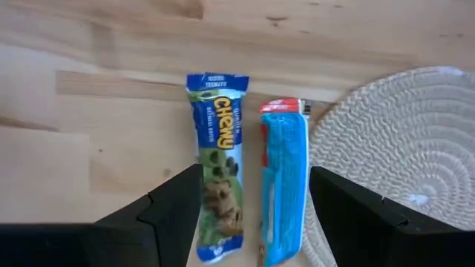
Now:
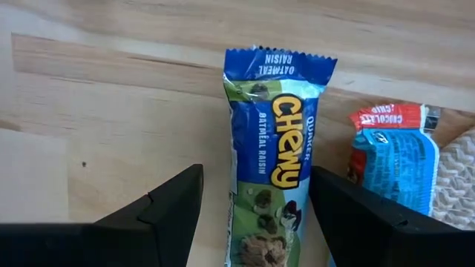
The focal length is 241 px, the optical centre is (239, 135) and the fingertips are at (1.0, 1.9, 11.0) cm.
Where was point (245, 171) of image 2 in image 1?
[202, 141]
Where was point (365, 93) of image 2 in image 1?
[269, 94]
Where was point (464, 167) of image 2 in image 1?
[327, 132]
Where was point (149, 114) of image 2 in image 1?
[143, 114]
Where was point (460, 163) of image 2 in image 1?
[324, 130]
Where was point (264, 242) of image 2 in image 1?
[218, 185]
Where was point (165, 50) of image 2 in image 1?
[152, 75]
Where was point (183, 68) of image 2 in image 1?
[162, 85]
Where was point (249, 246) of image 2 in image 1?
[209, 189]
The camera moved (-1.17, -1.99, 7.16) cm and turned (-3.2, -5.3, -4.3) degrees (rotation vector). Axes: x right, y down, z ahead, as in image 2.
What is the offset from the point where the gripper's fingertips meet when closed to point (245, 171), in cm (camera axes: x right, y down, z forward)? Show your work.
Match in image 1: (202, 141)
Lens distortion: small
Without the rotation = (202, 141) rotated by (3.2, 5.3, 4.3) degrees = (225, 126)
Parallax in y = 126 - 171 = -45 px
Pixels from centre = 126 - 135 = -9 px
Depth = (focal length × move down - pixels from centre × move ahead) / parallax = (241 × (-1.99) - (-9) × 7.16) / (-45) = (-479.59 - (-64.44)) / (-45) = -415.15 / (-45) = 9.2 cm
Right of the camera = (x - centre x) × depth / focal length = (245 - 239) × 9.2 / 241 = 0.2 cm
Down from the camera = (y - centre y) × depth / focal length = (171 - 135) × 9.2 / 241 = 1.4 cm
Offset = (right, down, depth) - fingertips = (0.2, 1.4, 9.2) - (1.0, 1.9, 11.0) = (-0.8, -0.5, -1.8) cm
Would the fingertips close on that exact spot? maybe
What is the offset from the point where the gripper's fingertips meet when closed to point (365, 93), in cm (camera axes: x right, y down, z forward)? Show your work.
Match in image 1: (269, 94)
Lens distortion: small
Without the rotation = (269, 94) rotated by (3.2, 5.3, 4.3) degrees = (296, 82)
Parallax in x = 296 - 365 = -69 px
Pixels from centre = 296 - 239 = 57 px
Depth = (focal length × move right - pixels from centre × move ahead) / parallax = (241 × (-1.17) - 57 × 7.16) / (-69) = (-281.97 - 408.12) / (-69) = -690.09 / (-69) = 10.0 cm
Right of the camera = (x - centre x) × depth / focal length = (365 - 239) × 10.0 / 241 = 5.2 cm
Down from the camera = (y - centre y) × depth / focal length = (93 - 135) × 10.0 / 241 = -1.7 cm
Offset = (right, down, depth) - fingertips = (5.2, -1.7, 10.0) - (1.0, 1.9, 11.0) = (4.2, -3.6, -1.0) cm
Would the fingertips close on that exact spot? no
